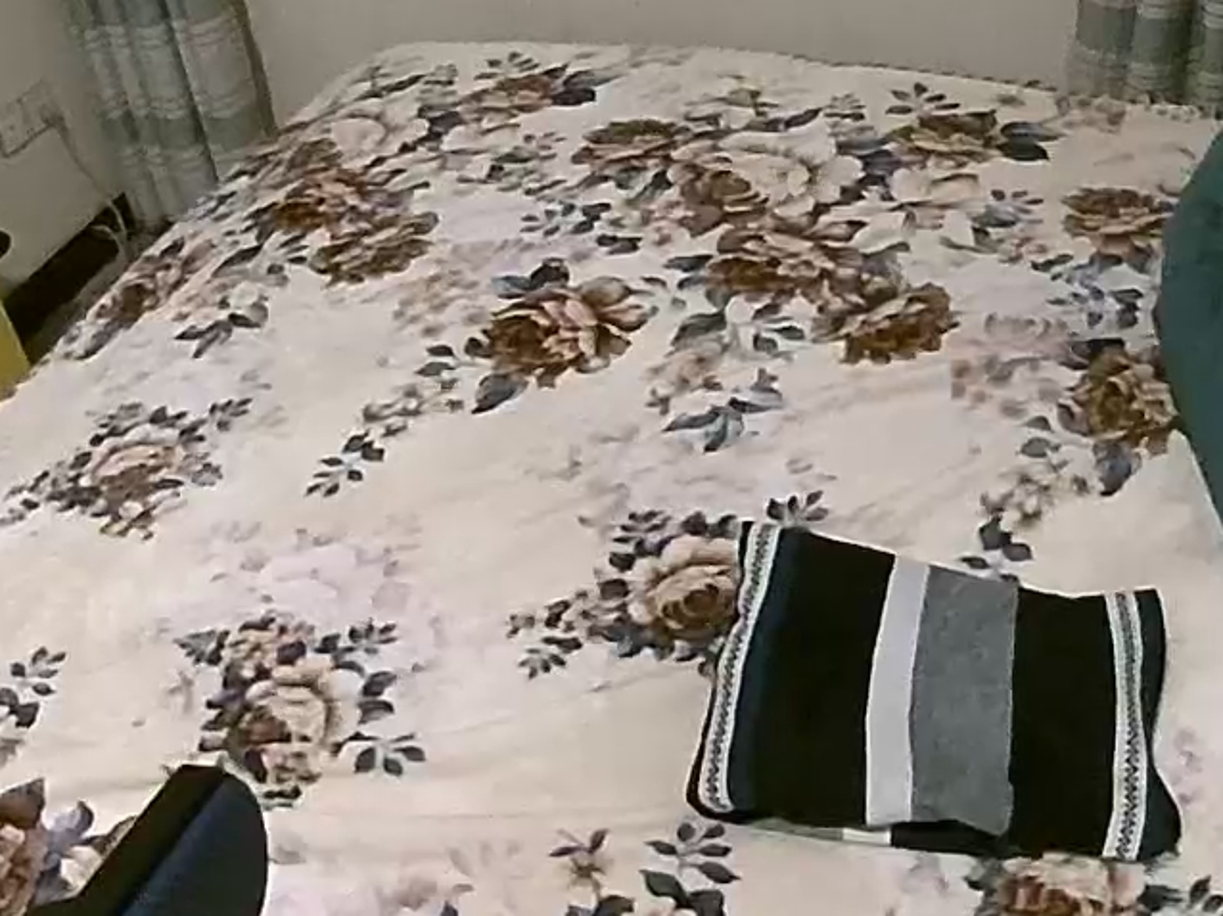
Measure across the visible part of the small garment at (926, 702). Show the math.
Real span ≈ 29.7 cm
Endpoints: (717, 666), (1153, 743)
Apparent span = sqrt((1153 - 717)^2 + (743 - 666)^2) = 443 px
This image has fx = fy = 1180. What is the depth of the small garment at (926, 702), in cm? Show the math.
Depth = focal length * real span / apparent span = 1180 * 29.7 / 443 = 79.1 cm
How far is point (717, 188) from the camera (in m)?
1.27
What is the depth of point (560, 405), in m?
1.04
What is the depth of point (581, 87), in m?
1.48
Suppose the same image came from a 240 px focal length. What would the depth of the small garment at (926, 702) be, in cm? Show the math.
Depth = focal length * real span / apparent span = 240 * 29.7 / 443 = 16.1 cm
